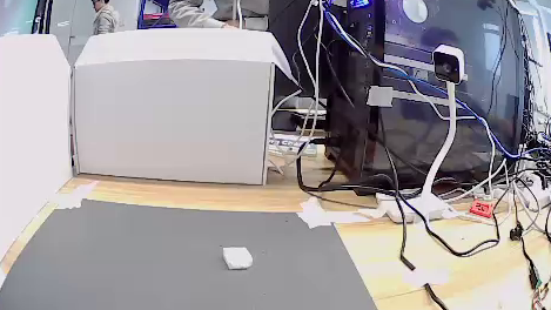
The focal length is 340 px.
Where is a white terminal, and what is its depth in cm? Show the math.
Location: (236, 258)
Opposite edges: (222, 258), (252, 258)
Apparent size = 252 - 222 = 30 px
Real size ≈ 3.0 cm
Distance = focal length * real size / apparent size = 340 * 3.0 / 30 = 34.0 cm
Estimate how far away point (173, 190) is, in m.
0.487
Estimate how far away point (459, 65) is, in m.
0.386
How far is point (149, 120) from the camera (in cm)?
47.9
